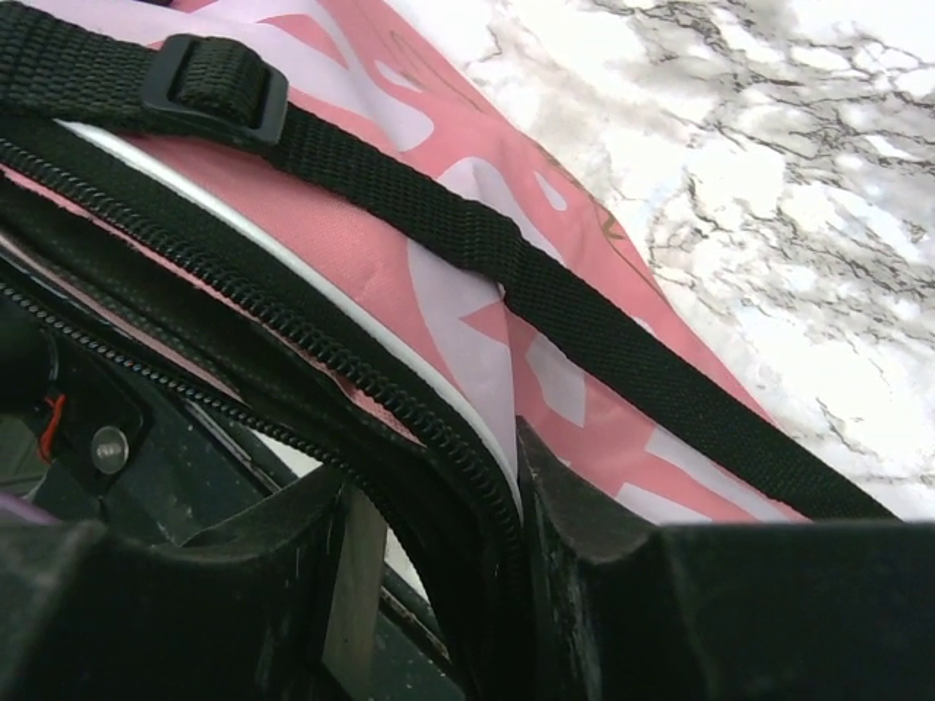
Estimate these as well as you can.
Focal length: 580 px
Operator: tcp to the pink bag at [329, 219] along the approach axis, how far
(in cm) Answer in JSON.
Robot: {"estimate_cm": 1.2}
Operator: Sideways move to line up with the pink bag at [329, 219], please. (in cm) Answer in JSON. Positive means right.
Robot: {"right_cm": -2.2}
